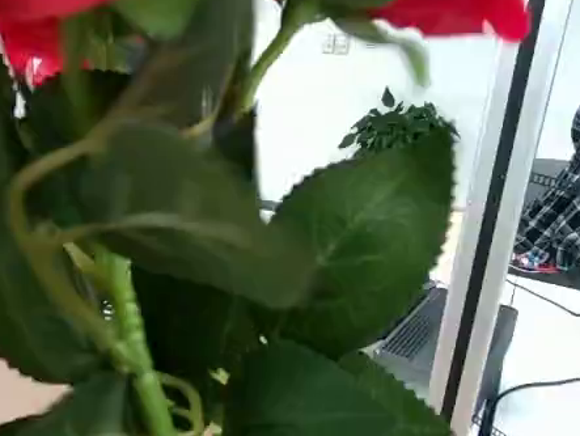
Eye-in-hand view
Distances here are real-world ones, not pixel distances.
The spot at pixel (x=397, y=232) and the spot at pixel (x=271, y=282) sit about 0.023 m from each other.
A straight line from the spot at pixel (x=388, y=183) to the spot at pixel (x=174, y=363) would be 0.052 m long.
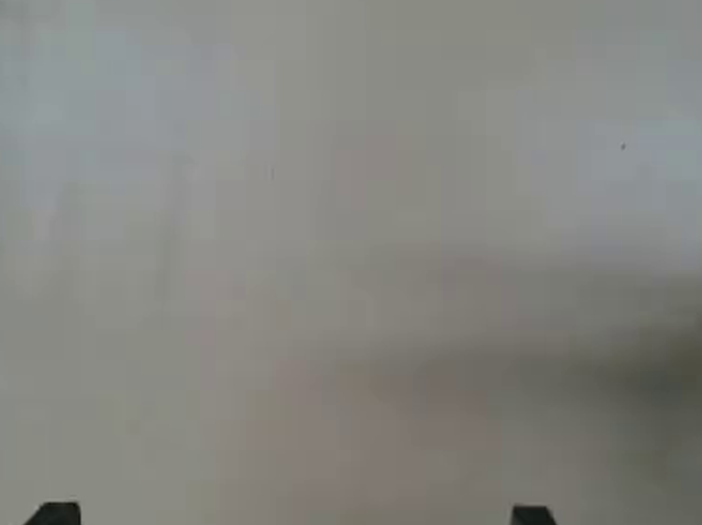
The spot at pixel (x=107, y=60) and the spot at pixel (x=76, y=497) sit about 0.372 m from each other.
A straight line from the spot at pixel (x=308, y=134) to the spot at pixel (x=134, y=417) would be 0.283 m long.
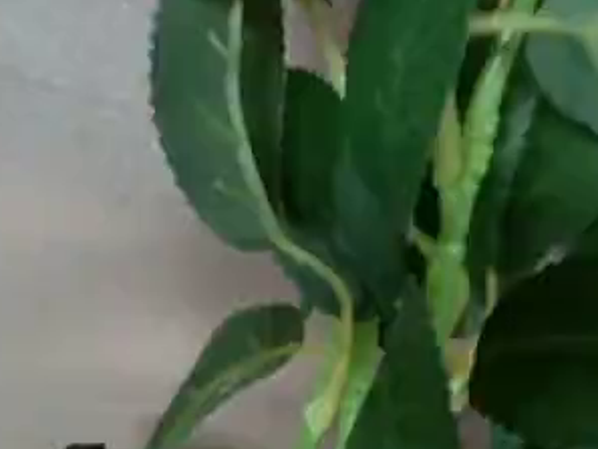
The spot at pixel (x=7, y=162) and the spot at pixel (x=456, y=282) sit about 0.108 m from each other.
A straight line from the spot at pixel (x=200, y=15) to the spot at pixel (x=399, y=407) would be 0.062 m long.
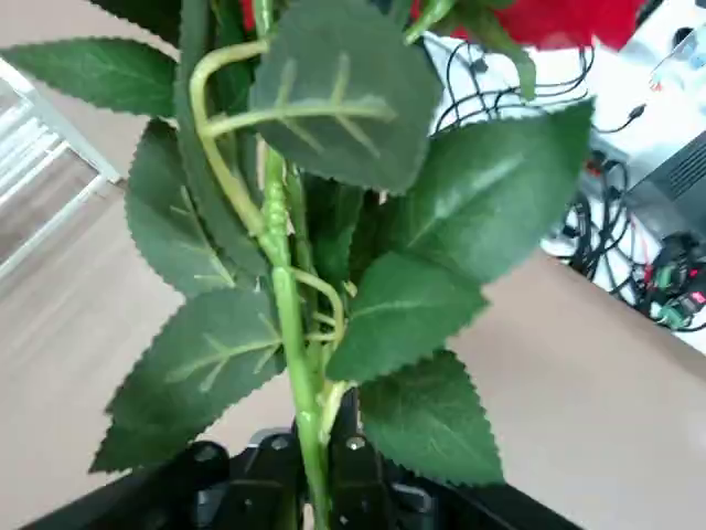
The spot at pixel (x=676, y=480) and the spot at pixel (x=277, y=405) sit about 0.463 m from each other.
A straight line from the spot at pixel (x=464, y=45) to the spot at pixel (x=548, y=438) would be 0.552 m long.
